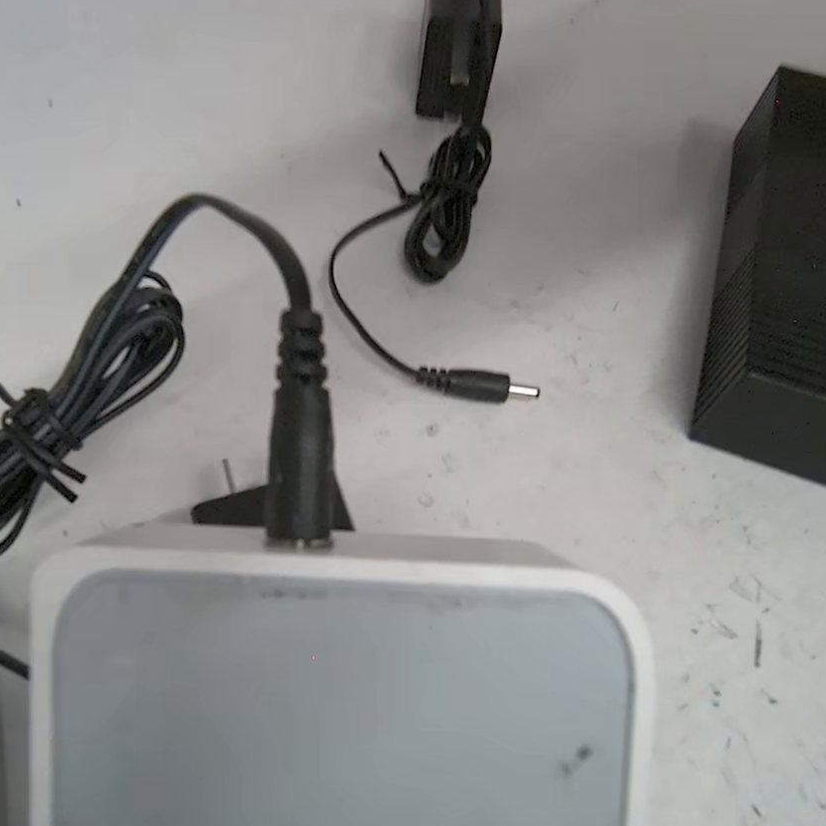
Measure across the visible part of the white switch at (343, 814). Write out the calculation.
Physical span ≈ 6.9 cm
Edge pixels: (29, 814), (645, 814)
Apparent span = 645 - 29 = 616 px
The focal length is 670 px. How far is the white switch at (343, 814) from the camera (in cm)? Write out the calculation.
Depth = focal length · physical span / apparent span = 670 · 6.9 / 616 = 7.5 cm
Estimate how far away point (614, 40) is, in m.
0.286
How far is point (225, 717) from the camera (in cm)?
7.4
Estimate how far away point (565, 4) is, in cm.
29.7
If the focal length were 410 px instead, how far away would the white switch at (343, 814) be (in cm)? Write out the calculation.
Depth = focal length · physical span / apparent span = 410 · 6.9 / 616 = 4.6 cm
